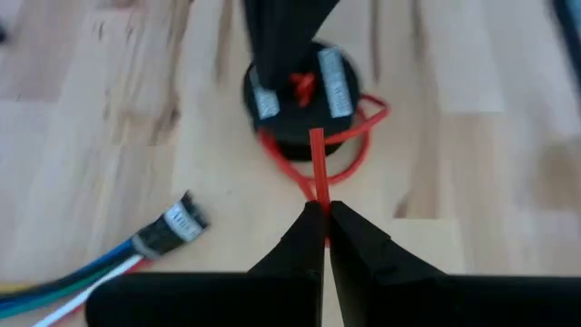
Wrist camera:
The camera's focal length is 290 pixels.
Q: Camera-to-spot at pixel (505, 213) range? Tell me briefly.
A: It's about 6.9 in away.
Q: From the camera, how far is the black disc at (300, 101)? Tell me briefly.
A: 6.3 in, roughly.
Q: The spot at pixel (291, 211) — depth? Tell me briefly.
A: It's about 7.0 in away.
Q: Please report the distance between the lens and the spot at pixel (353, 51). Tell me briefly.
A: 8.4 in, roughly.
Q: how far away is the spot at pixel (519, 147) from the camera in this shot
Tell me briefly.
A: It's roughly 7.4 in from the lens.
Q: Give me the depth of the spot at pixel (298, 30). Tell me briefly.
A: Its depth is about 5.4 in.
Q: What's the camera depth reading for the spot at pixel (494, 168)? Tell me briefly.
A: About 7.3 in.
